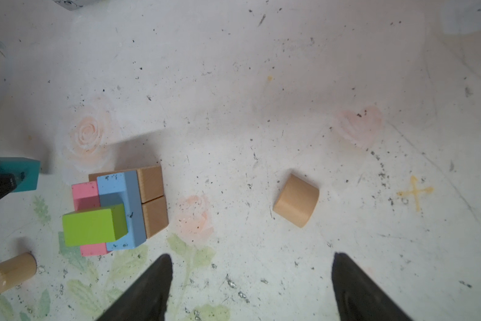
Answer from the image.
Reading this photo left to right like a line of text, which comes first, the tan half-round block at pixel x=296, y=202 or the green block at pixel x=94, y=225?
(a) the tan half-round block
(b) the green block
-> (b)
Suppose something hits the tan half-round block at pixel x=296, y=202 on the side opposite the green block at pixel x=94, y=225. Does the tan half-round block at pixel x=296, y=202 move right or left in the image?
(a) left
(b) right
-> (a)
